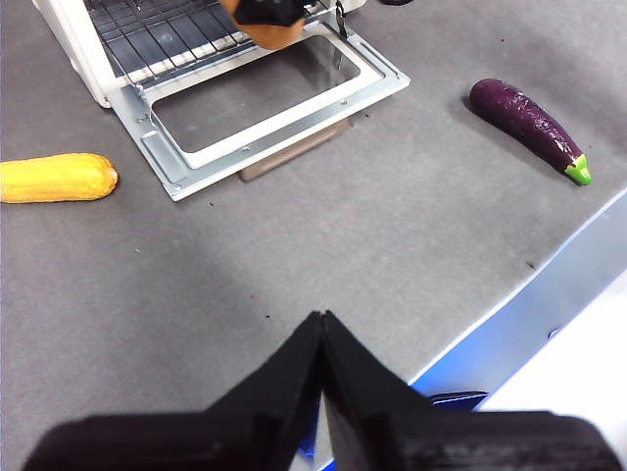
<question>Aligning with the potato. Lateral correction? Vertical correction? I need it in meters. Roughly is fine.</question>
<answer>Left: 0.04 metres, up: 0.10 metres</answer>
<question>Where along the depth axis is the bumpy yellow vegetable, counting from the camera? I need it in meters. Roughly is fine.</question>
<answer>0.42 metres</answer>
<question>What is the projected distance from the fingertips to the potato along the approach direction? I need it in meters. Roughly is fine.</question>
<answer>0.34 metres</answer>
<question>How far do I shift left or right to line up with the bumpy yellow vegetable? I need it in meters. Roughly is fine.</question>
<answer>Left: 0.25 metres</answer>
